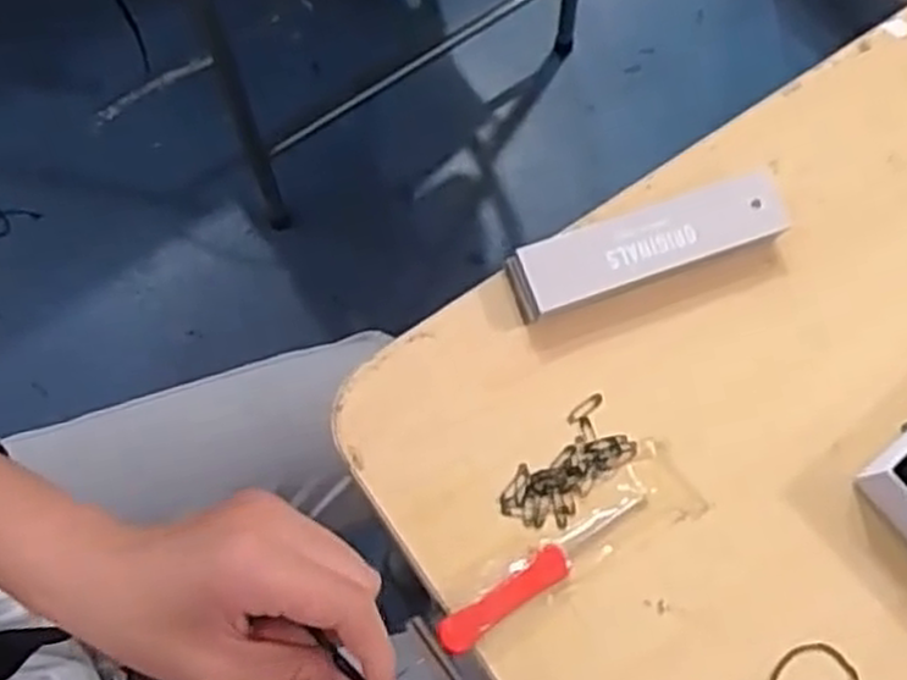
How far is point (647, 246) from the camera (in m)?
0.420
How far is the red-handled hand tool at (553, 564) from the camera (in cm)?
40.8
